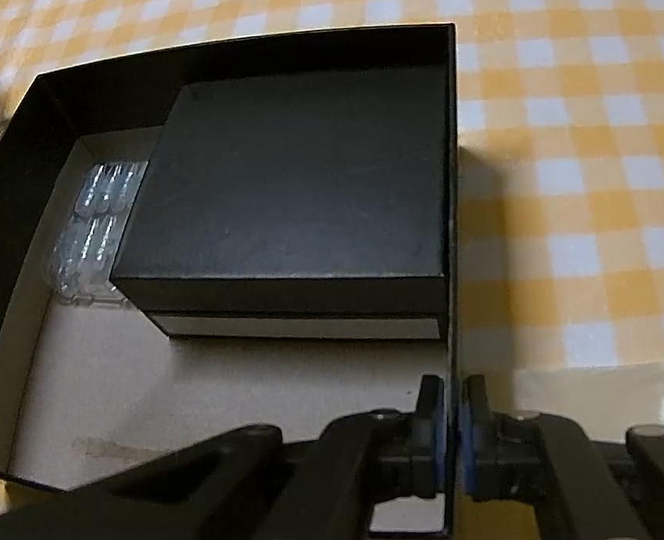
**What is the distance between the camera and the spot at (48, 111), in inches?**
Estimated at 9.7 in.

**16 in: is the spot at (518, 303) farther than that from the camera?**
no

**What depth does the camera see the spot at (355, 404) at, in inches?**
7.9 in.

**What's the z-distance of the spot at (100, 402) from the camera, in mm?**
About 222 mm from the camera.

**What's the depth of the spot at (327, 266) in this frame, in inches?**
6.8 in, roughly.

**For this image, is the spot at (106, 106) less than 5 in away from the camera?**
no

